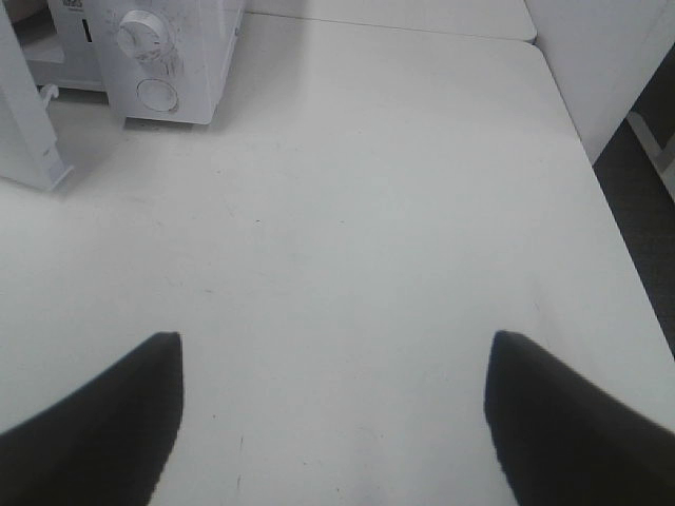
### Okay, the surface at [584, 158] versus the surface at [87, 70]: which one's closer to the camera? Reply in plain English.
The surface at [87, 70] is nearer the lens.

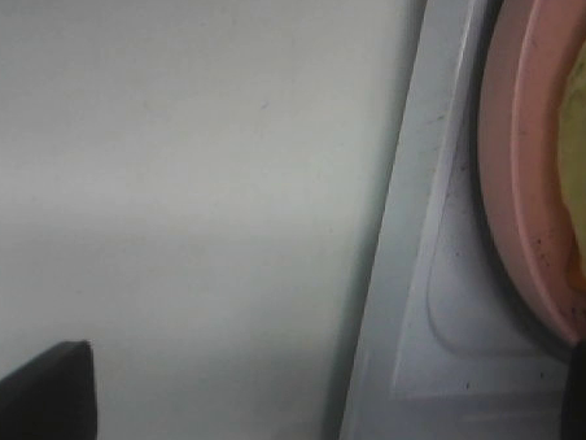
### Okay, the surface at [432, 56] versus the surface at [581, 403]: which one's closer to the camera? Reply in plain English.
The surface at [581, 403] is nearer the lens.

